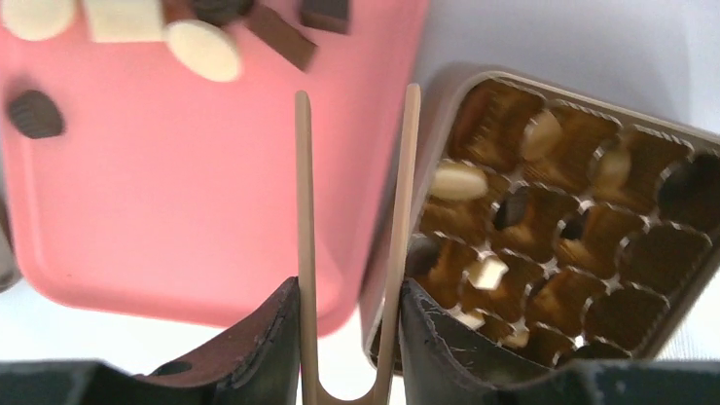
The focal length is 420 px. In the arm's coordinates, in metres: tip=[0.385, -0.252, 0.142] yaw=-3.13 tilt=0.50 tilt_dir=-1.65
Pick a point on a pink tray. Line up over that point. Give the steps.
Pink tray: pixel (154, 195)
Spot straight below the gripper: (342, 190)
Offset right in the picture ≈ -0.119 m
Offset up in the picture ≈ -0.002 m
Picture right, in the arm's axes = (cos(yaw), sin(yaw)) = (cos(-3.13), sin(-3.13)) = (-1.000, -0.012)
Picture up, in the arm's axes = (-sin(yaw), cos(yaw)) = (0.012, -1.000)
Move = offset right · picture right + offset up · picture up = -0.119 · (-1.000, -0.012) + (-0.002) · (0.012, -1.000) = (0.119, 0.003) m
Goal = tip + move = (0.385, -0.252) + (0.119, 0.003) = (0.504, -0.249) m
Distance to move = √(0.119² + 0.003²) = 0.119 m
Lined up to begin with (within 0.02 m)? 0.119 ≥ 0.02, so no
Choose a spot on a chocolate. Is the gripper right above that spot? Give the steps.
Chocolate: pixel (33, 112)
Spot straight below the gripper: (342, 190)
Offset right in the picture ≈ -0.166 m
Offset up in the picture ≈ 0.051 m
Picture right, in the arm's axes = (cos(yaw), sin(yaw)) = (cos(-3.13), sin(-3.13)) = (-1.000, -0.012)
Picture up, in the arm's axes = (-sin(yaw), cos(yaw)) = (0.012, -1.000)
Move = offset right · picture right + offset up · picture up = -0.166 · (-1.000, -0.012) + 0.051 · (0.012, -1.000) = (0.167, -0.049) m
Goal = tip + move = (0.385, -0.252) + (0.167, -0.049) = (0.552, -0.301) m
Distance to move = √(0.167² + (-0.049)²) = 0.174 m
Lined up (within 0.02 m)? 0.174 ≥ 0.02, so no
